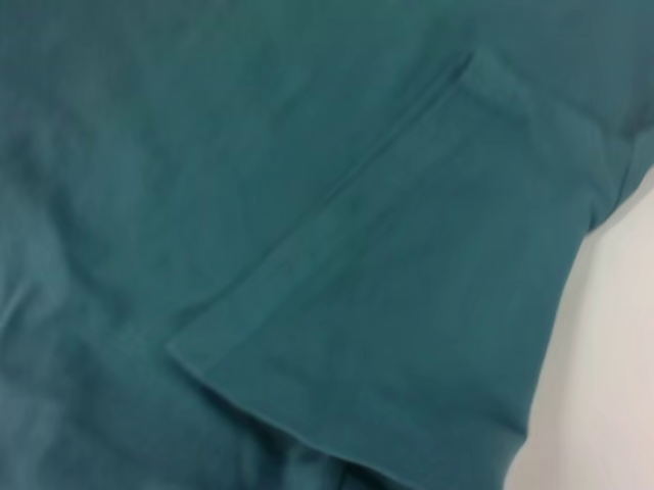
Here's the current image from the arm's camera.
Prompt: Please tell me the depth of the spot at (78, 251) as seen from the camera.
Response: 10.4 in

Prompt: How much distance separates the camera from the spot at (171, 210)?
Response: 10.8 in

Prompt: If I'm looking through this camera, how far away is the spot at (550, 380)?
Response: 10.5 in

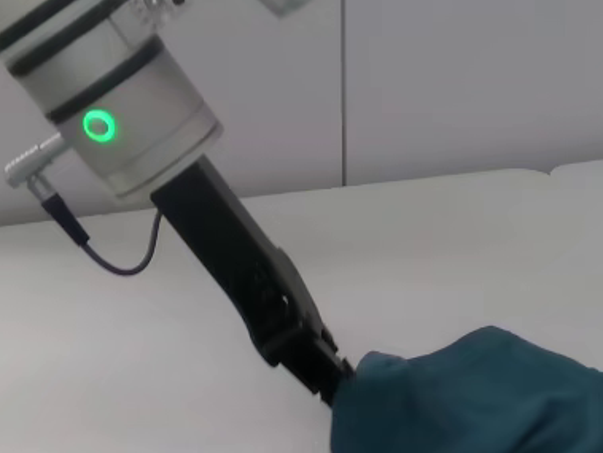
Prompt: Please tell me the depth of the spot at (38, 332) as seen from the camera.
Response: 24.3 in

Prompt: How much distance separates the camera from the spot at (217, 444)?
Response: 20.0 in

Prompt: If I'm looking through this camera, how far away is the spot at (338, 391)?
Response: 19.7 in

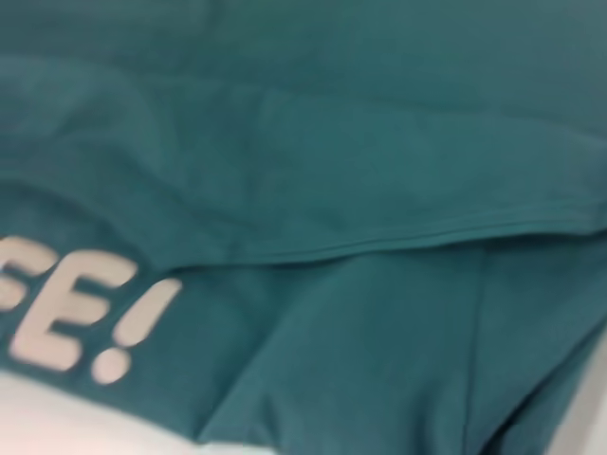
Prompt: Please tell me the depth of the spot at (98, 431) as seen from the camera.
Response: 9.0 in

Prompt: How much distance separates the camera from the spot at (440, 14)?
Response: 11.9 in

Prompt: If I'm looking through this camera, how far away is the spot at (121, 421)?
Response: 9.0 in

